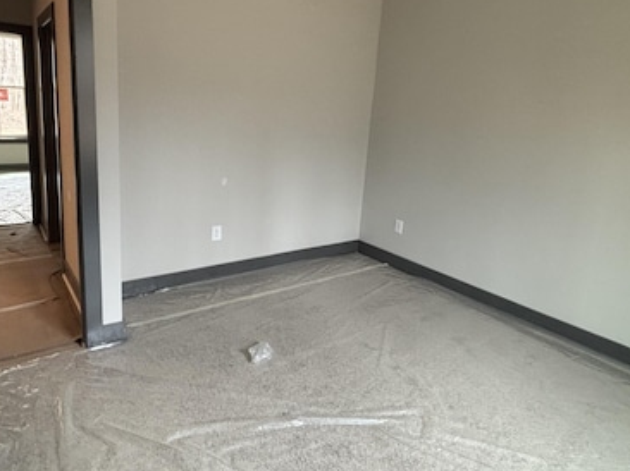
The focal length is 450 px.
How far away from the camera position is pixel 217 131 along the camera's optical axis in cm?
337

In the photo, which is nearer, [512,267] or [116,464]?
[116,464]

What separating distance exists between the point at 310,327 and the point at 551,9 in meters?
2.66

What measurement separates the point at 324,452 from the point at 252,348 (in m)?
0.86

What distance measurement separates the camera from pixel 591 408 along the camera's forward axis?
245 centimetres

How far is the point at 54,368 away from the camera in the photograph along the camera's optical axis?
2437 millimetres

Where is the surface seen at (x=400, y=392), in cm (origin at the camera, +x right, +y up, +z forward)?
(45, -82, 246)

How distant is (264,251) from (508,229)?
79.0 inches

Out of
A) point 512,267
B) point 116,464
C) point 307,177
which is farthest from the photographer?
point 307,177

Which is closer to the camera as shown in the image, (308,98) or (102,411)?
(102,411)

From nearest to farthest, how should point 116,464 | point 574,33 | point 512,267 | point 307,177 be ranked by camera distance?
point 116,464 < point 574,33 < point 512,267 < point 307,177

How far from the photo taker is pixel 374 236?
443 cm

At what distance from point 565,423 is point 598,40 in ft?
7.31

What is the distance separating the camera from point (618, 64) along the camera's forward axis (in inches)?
103

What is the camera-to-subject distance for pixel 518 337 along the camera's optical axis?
3.12 metres

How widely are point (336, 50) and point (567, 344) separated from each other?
9.50 ft

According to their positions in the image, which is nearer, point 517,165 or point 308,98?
point 517,165

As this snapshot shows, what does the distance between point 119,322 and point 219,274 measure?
1.10 meters

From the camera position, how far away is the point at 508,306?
3438 mm

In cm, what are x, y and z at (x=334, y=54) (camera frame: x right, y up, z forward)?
(17, 163, 383)

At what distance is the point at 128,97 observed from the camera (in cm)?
291

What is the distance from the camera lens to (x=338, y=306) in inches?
135

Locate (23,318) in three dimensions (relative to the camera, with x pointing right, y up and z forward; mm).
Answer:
(-1877, -520, 2911)
